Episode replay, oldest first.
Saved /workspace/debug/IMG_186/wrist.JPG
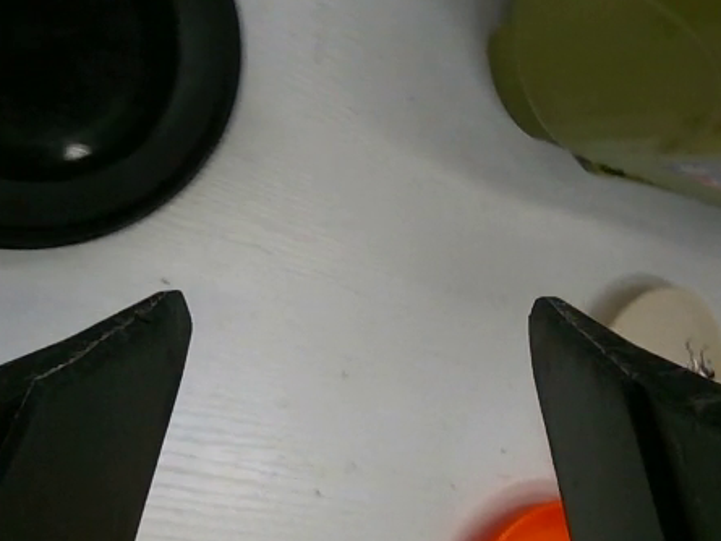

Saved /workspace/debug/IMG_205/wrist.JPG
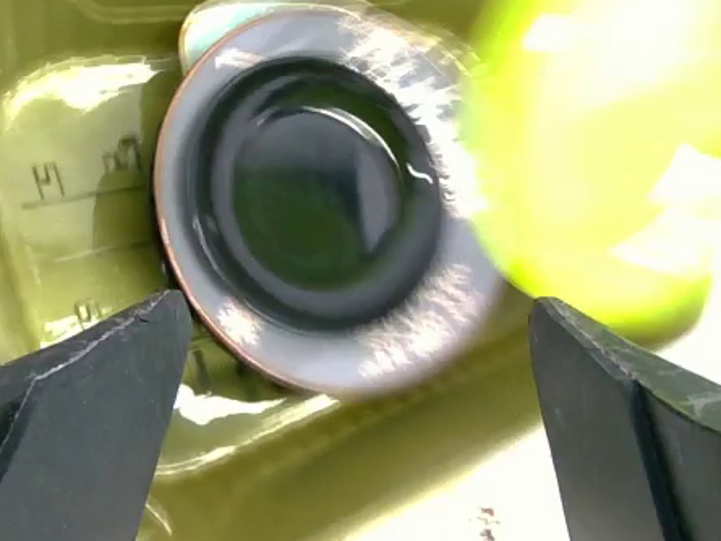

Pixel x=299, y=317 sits 31.6 centimeters from the camera.
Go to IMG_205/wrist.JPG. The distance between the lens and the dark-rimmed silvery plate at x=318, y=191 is 33.7 centimeters.
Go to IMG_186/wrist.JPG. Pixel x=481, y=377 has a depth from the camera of 34.7 centimeters.
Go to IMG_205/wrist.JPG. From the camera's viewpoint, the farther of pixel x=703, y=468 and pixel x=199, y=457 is pixel x=199, y=457.
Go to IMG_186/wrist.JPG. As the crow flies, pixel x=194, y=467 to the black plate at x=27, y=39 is 17.7 centimeters.
